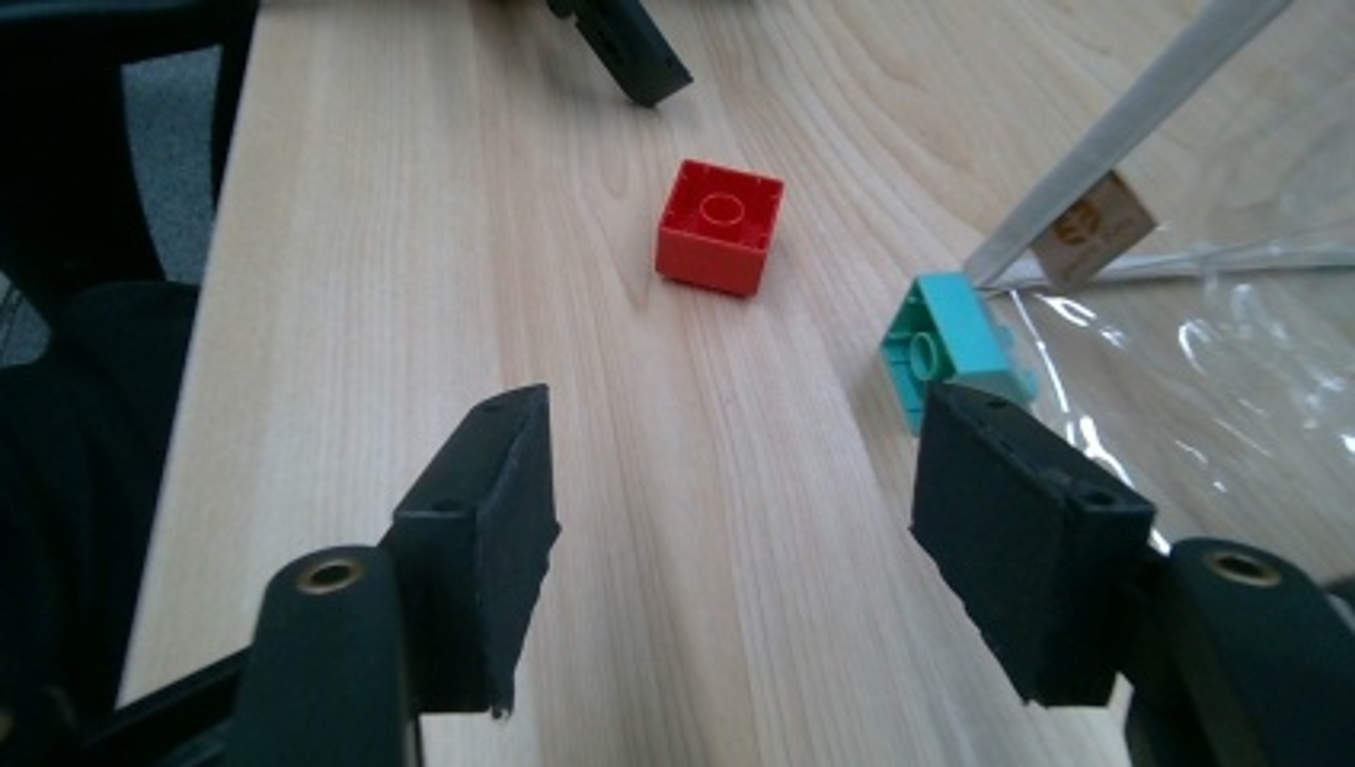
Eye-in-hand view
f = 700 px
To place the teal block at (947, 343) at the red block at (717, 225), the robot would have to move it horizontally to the left in the image.
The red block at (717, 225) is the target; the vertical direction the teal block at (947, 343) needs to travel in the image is up.
